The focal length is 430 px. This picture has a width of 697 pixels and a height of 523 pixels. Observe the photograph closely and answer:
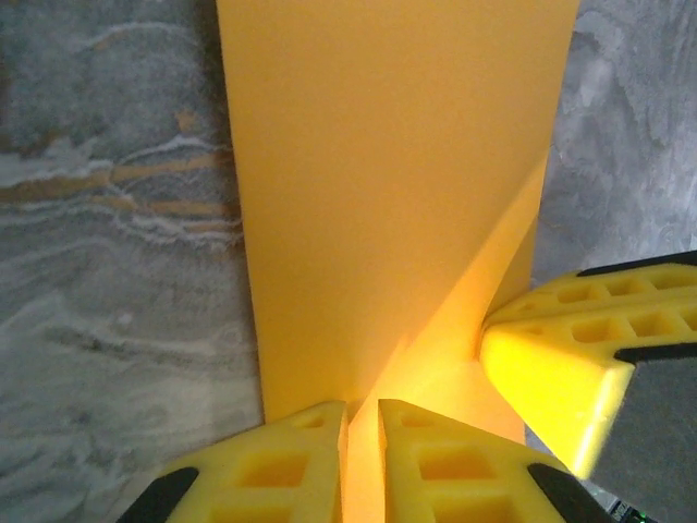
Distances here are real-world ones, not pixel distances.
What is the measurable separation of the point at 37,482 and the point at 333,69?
7.4 centimetres

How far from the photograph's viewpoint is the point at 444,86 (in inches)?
3.51

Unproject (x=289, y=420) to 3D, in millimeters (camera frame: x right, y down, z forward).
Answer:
(-12, 29, 80)

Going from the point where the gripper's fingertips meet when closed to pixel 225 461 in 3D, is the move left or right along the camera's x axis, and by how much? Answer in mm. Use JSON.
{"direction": "left", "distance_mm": 21}

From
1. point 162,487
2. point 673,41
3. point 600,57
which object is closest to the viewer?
point 162,487

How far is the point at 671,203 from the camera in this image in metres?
0.23

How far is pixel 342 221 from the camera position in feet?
0.26

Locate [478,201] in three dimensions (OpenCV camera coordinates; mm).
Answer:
(31, -15, 108)

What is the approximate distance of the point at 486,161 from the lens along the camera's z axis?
0.347ft

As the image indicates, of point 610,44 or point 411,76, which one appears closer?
point 411,76

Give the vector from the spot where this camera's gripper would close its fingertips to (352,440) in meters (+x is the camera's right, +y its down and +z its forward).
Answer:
(-0.002, 0.006, 0.005)

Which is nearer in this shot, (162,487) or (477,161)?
(162,487)

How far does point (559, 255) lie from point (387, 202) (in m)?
0.09

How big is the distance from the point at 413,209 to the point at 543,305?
56mm

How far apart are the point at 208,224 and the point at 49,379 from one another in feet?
0.09

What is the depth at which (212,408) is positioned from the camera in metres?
0.07

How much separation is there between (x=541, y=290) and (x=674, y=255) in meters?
0.04

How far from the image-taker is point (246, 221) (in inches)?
2.66

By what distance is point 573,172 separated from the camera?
5.59 inches

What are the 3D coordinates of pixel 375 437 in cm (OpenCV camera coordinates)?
(0.5, 4.3, 10.4)

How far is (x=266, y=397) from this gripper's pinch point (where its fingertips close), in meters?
0.03

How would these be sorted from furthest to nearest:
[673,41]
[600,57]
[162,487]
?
1. [673,41]
2. [600,57]
3. [162,487]

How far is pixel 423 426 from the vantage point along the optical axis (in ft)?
0.25

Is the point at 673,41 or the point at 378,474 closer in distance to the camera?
the point at 378,474

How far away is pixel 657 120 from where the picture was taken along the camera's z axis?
184mm

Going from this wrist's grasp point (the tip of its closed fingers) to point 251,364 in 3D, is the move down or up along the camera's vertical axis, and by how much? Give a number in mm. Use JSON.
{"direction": "up", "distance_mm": 17}
